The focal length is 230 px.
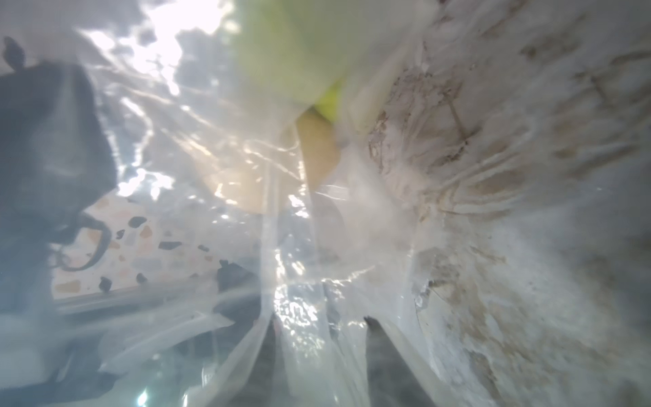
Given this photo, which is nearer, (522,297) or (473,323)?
(522,297)

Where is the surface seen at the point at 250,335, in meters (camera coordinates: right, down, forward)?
(-0.026, 0.045, 0.083)

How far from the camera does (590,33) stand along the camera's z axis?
84 mm

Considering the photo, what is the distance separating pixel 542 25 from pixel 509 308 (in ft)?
0.397

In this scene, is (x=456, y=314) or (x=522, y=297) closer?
(x=522, y=297)

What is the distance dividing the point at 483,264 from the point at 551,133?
6.7 centimetres

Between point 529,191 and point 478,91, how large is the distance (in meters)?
0.056

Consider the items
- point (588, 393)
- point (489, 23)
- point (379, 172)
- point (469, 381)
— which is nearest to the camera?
point (588, 393)

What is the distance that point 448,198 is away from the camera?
0.144 metres

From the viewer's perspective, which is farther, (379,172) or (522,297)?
(379,172)

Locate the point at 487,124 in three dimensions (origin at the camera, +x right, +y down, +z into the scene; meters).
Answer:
(0.088, -0.038, 0.120)

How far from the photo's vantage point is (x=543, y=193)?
0.327 ft

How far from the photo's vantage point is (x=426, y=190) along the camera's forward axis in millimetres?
160

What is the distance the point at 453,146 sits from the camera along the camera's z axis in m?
0.139

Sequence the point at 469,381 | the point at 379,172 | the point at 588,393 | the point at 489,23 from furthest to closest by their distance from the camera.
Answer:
the point at 379,172
the point at 469,381
the point at 489,23
the point at 588,393

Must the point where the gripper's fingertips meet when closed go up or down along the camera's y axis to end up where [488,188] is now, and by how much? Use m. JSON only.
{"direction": "up", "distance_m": 0.058}

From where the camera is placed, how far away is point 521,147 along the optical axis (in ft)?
0.347

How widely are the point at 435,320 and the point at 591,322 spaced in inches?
3.27

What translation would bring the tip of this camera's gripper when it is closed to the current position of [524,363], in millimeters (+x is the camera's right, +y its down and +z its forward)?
(98, 22, 15)

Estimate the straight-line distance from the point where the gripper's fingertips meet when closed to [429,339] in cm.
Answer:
11.4

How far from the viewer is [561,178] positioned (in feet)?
0.307

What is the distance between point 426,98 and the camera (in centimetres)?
15.5

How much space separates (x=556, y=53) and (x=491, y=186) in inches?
2.21

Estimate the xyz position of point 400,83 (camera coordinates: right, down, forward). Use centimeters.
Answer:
(6.2, -8.5, 17.6)

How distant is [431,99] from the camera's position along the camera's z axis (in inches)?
5.94

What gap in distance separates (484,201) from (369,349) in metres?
0.097
